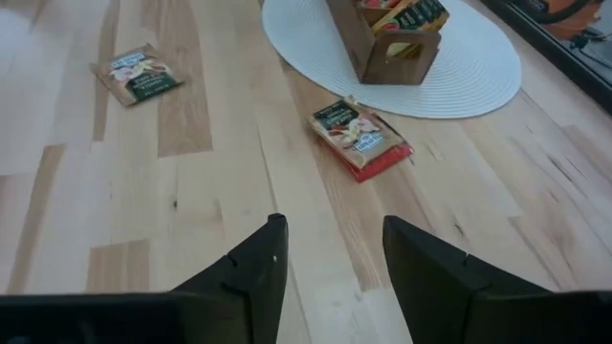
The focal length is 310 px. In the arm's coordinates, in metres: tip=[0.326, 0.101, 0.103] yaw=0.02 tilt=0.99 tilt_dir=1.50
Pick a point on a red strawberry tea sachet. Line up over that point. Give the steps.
Red strawberry tea sachet: at (370, 147)
Where the gripper would land: (296, 305)
Gap right in the image ≈ 0.064 m
Gap up in the image ≈ 0.138 m
Image right, in the arm's axes = (cos(yaw), sin(yaw)) = (cos(0.02), sin(0.02)) = (1.000, 0.020)
Image up, in the arm's axes = (-sin(yaw), cos(yaw)) = (-0.020, 1.000)
Move = gap right * image right + gap up * image up = 0.064 * (1.000, 0.020) + 0.138 * (-0.020, 1.000) = (0.061, 0.139) m
New position = tip + move = (0.326, 0.101) + (0.061, 0.139) = (0.387, 0.240) m
Distance to move = sqrt(0.061^2 + 0.139^2) = 0.152 m
Lined up before moving (within 0.02 m)? 0.152 >= 0.02, so no
